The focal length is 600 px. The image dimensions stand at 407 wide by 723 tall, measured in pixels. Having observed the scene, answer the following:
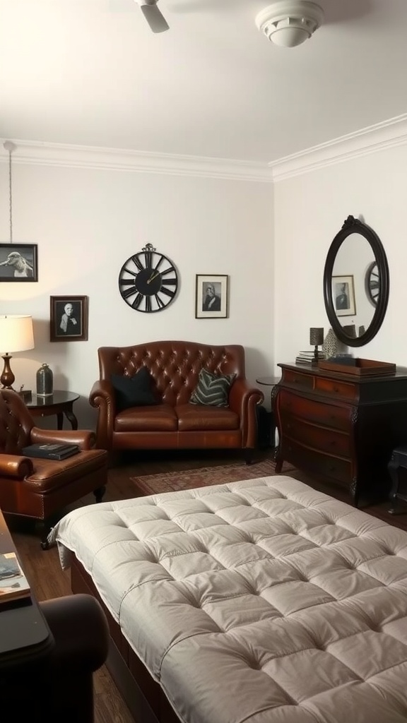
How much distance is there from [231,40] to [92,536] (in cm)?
252

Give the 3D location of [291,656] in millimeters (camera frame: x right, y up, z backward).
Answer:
(260, -873, -1786)

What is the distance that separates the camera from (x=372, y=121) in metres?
4.59

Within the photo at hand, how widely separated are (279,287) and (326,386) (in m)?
2.05

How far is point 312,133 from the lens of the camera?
4.98 metres

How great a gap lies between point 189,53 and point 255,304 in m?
3.46

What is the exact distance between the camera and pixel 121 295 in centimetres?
592

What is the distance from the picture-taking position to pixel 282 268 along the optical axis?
640 centimetres

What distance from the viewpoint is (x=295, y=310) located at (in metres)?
6.19

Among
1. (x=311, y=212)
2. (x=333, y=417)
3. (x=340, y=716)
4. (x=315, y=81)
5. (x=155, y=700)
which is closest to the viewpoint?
(x=340, y=716)

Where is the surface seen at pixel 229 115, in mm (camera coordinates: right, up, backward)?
(195, 1816, -4449)

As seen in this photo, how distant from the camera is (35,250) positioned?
5.54 meters

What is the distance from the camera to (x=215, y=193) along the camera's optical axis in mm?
6207

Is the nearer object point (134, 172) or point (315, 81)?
point (315, 81)

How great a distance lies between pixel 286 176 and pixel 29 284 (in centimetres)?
281

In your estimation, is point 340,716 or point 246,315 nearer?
point 340,716

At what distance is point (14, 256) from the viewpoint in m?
5.46

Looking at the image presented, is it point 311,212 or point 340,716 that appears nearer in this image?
point 340,716

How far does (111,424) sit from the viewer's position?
5254mm

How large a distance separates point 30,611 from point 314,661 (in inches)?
32.6

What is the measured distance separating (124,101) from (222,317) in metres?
2.71

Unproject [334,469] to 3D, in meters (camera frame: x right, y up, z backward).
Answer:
(1.00, -0.83, -4.59)

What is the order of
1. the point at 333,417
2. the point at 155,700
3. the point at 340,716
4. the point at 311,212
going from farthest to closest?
the point at 311,212
the point at 333,417
the point at 155,700
the point at 340,716
